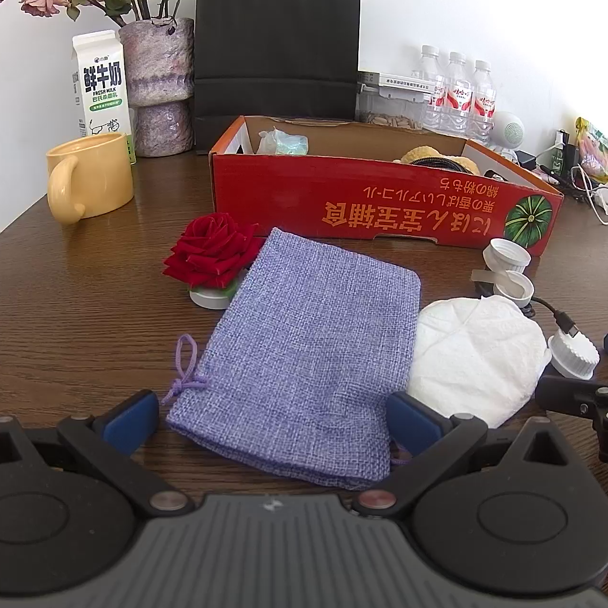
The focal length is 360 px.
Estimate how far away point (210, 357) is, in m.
0.156
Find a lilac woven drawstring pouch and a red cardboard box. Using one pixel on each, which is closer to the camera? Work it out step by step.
Lilac woven drawstring pouch: at (295, 374), depth ≈ 15.7 cm
Red cardboard box: at (346, 189), depth ≈ 26.0 cm
Depths: 15.7 < 26.0
Answer: lilac woven drawstring pouch
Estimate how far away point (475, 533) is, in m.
0.044
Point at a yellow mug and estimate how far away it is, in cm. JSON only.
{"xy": [89, 170], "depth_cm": 30.6}
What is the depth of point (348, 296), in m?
0.192
